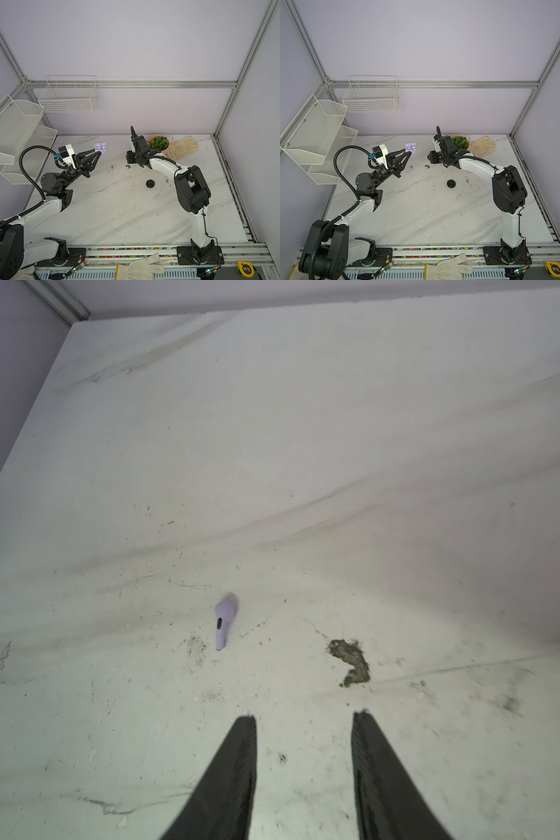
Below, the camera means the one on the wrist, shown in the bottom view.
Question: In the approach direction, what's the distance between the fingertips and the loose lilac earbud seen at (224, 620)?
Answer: 12.8 cm

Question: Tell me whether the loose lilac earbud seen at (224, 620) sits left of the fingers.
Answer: yes

